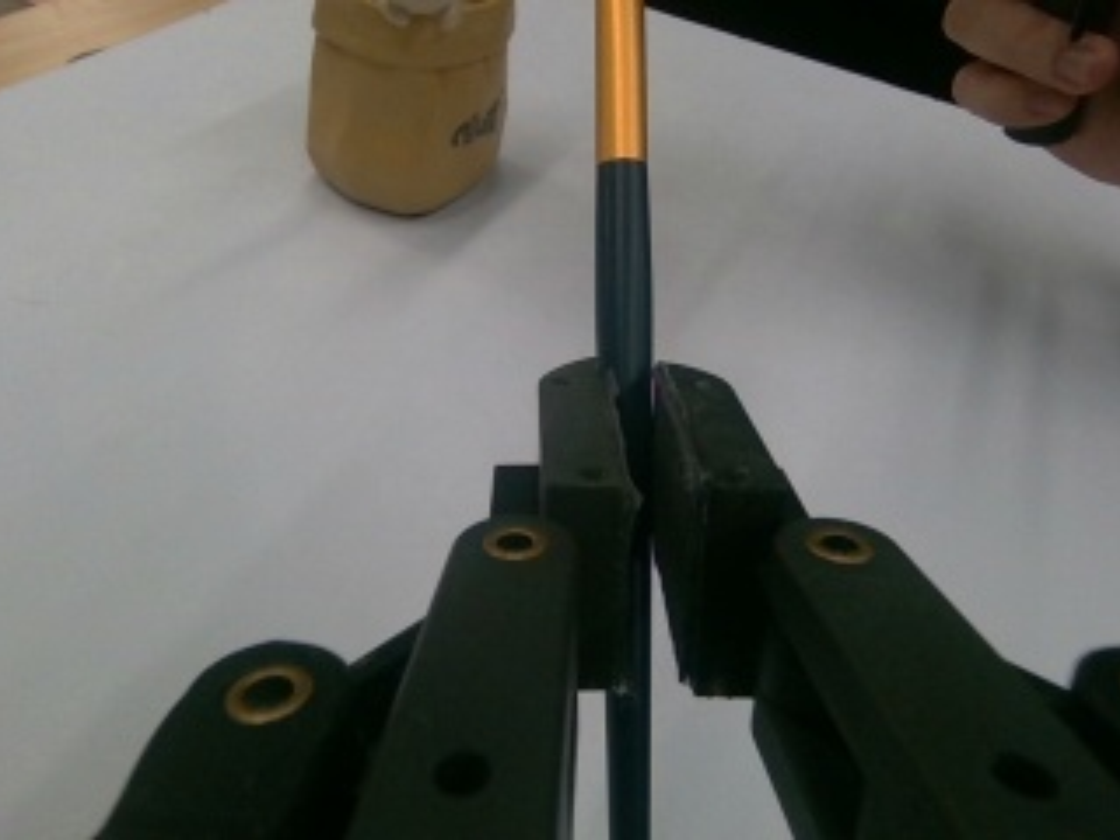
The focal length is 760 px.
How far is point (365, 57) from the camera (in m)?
0.263
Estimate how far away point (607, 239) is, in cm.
9.7
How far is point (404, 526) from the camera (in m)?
0.214
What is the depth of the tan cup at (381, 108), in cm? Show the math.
Real size ≈ 7.6 cm
Edge pixels: (309, 108), (505, 108)
Apparent size = 505 - 309 = 196 px
Distance = focal length * real size / apparent size = 760 * 7.6 / 196 = 29.5 cm
